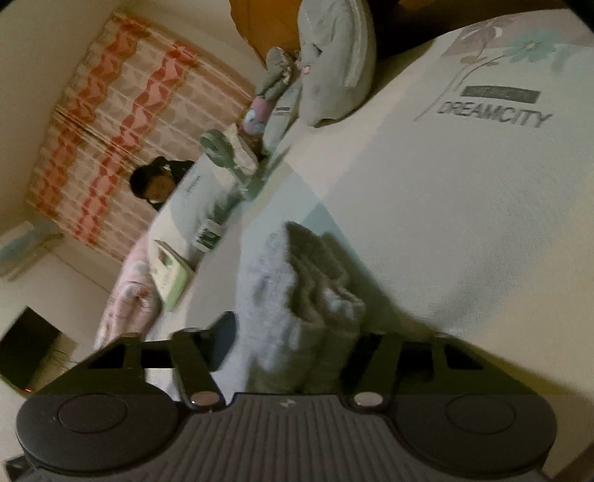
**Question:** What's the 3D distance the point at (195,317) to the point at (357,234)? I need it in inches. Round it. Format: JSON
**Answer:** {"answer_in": 17}

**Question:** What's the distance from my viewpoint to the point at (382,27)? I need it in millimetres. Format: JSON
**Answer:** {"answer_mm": 313}

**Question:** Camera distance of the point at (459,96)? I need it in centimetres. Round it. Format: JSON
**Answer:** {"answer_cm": 16}

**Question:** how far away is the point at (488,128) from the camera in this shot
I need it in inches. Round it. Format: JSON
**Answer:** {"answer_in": 5}

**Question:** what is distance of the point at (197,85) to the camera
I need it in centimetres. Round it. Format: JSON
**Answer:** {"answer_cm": 204}

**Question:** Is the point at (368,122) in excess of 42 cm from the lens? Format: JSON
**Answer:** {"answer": false}

